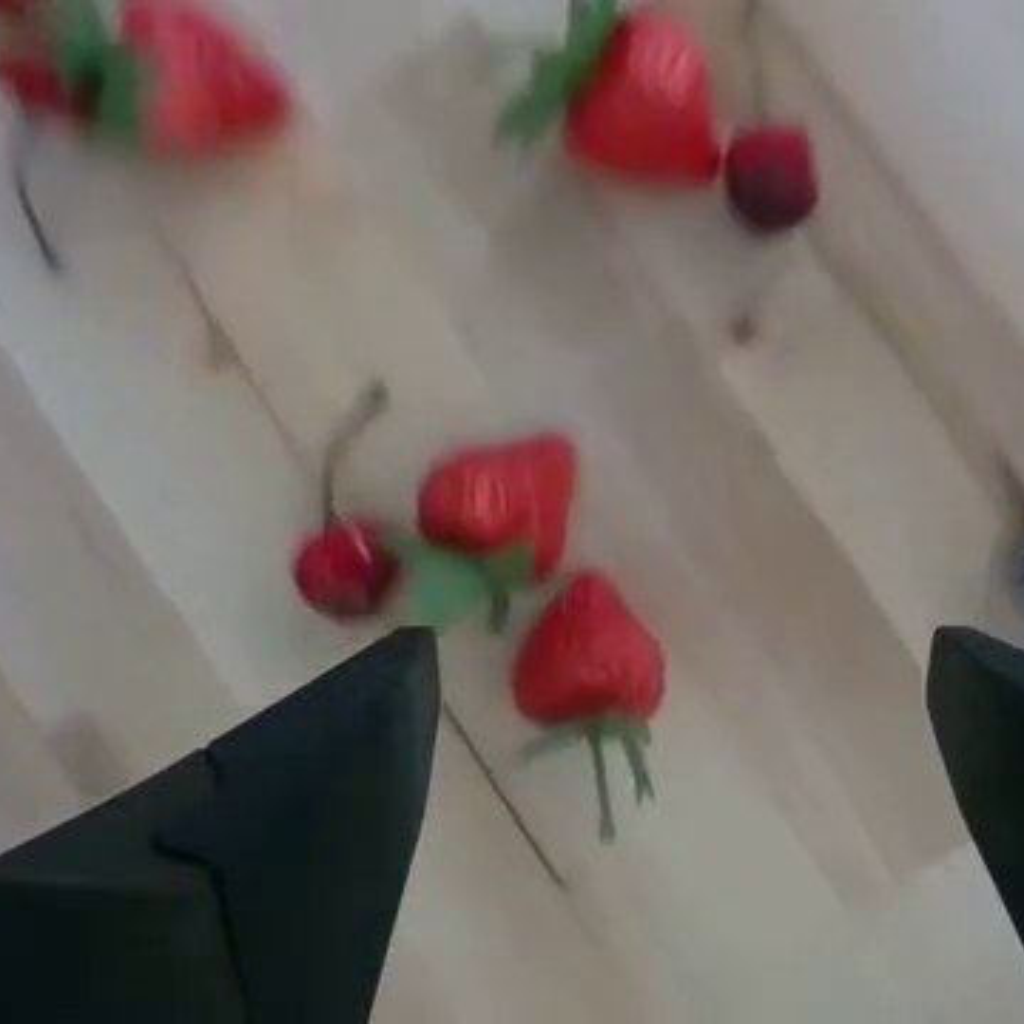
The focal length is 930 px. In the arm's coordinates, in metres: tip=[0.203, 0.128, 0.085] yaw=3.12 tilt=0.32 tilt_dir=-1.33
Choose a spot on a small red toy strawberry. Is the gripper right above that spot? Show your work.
Small red toy strawberry: at (590, 655)
Spot straight below the gripper: (704, 570)
Error right in the picture ≈ -0.023 m
Error up in the picture ≈ -0.014 m
Picture right, in the arm's axes = (cos(yaw), sin(yaw)) = (cos(3.12), sin(3.12)) = (-1.000, 0.022)
Picture up, in the arm's axes = (-sin(yaw), cos(yaw)) = (-0.022, -1.000)
Move = error right * picture right + error up * picture up = -0.023 * (-1.000, 0.022) + (-0.014) * (-0.022, -1.000) = (0.023, 0.013) m
Target = tip + move = (0.203, 0.128) + (0.023, 0.013) = (0.226, 0.141) m
Length of the move = sqrt(0.023^2 + 0.013^2) = 0.026 m
Lined up (within 0.02 m)? 0.026 >= 0.02, so no
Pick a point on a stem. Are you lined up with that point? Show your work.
Stem: at (371, 402)
Spot straight below the gripper: (704, 570)
Error right in the picture ≈ -0.076 m
Error up in the picture ≈ 0.036 m
Picture right, in the arm's axes = (cos(yaw), sin(yaw)) = (cos(3.12), sin(3.12)) = (-1.000, 0.022)
Picture up, in the arm's axes = (-sin(yaw), cos(yaw)) = (-0.022, -1.000)
Move = error right * picture right + error up * picture up = -0.076 * (-1.000, 0.022) + 0.036 * (-0.022, -1.000) = (0.075, -0.038) m
Target = tip + move = (0.203, 0.128) + (0.075, -0.038) = (0.278, 0.090) m
Length of the move = sqrt(0.075^2 + (-0.038)^2) = 0.084 m
Lined up (within 0.02 m)? 0.084 >= 0.02, so no
